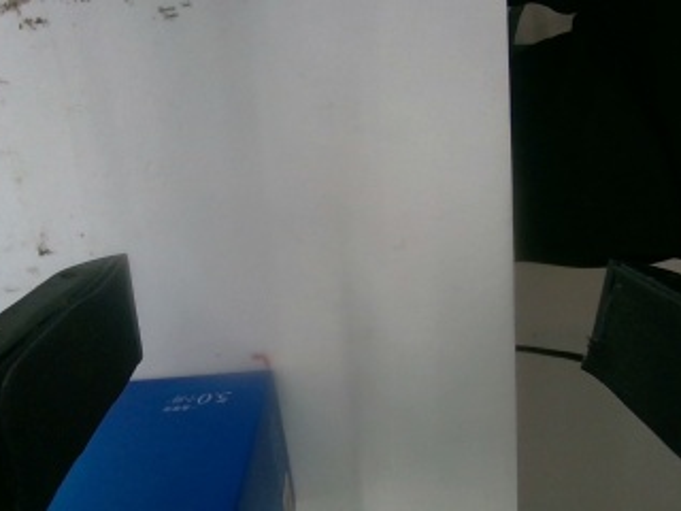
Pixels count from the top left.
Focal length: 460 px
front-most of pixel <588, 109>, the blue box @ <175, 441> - the blue box @ <175, 441>
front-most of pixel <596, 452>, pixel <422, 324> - pixel <422, 324>
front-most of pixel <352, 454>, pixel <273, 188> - pixel <273, 188>
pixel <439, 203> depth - 0.247 m
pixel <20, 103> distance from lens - 0.228 m
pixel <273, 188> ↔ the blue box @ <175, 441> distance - 0.132 m
